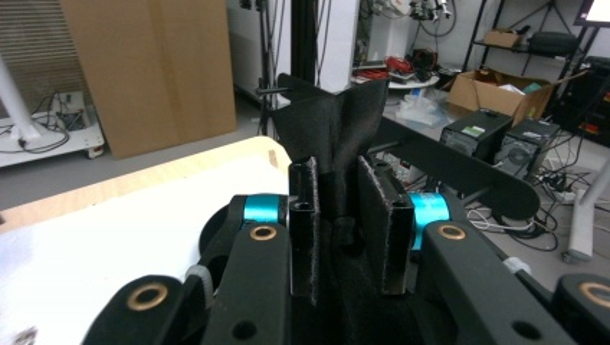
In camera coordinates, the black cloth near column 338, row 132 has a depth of 11 centimetres.
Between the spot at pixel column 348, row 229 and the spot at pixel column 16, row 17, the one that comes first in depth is the spot at pixel column 348, row 229.
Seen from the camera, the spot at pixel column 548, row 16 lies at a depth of 241 centimetres.
